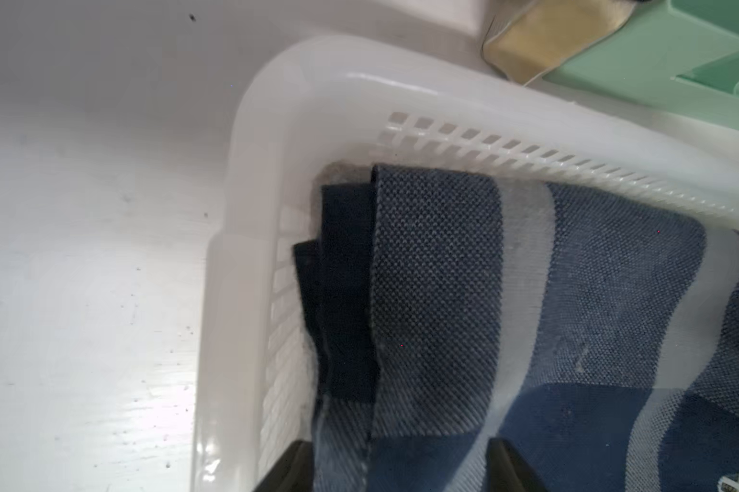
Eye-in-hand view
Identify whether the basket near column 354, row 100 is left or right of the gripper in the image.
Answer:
Left
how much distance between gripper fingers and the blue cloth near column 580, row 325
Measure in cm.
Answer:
~11.2 cm
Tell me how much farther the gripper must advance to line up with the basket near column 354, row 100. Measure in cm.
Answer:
~5.5 cm
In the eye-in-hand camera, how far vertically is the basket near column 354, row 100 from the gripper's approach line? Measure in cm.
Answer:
Up: 8.7 cm
